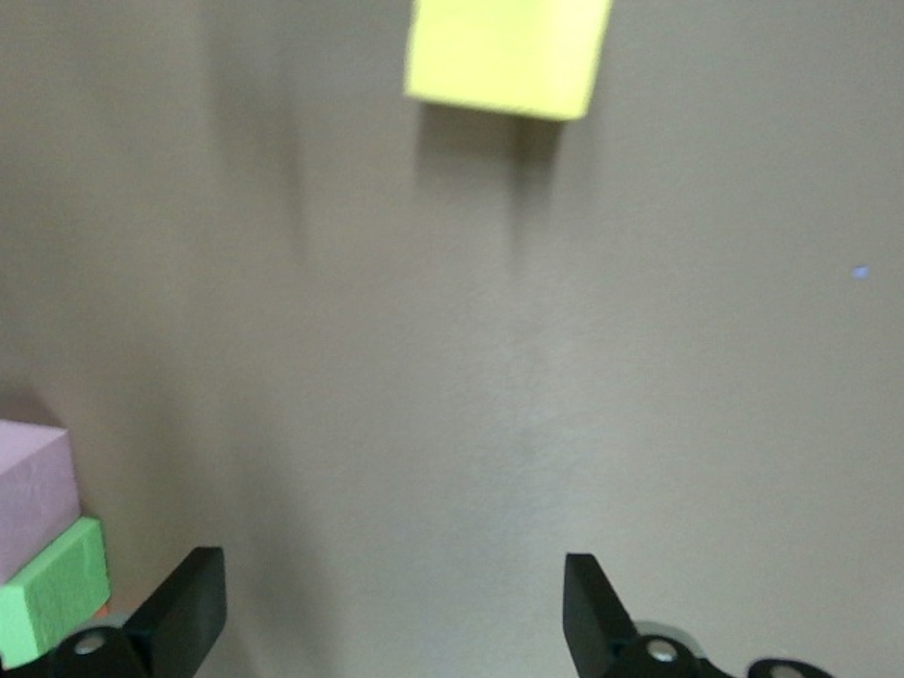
From the tips of the fingers, how far is it to the yellow block @ column 498, row 55?
Answer: From the fingertips, the distance to the yellow block @ column 498, row 55 comes to 163 millimeters.
In this wrist-cam shot, is the green block @ column 18, row 619 on the left or the right side of the fingers?
Answer: To grasp the green block @ column 18, row 619, the jaws have to slide left.
If the gripper moves 200 millimeters in the direction it points, is it still short of the green block @ column 18, row 619, or not?
Answer: No
Work out whether, in its camera frame, the gripper shifts up or down to point straight at the green block @ column 18, row 619.
Answer: Aiming the end effector at the green block @ column 18, row 619 requires, in the camera image, a move down.
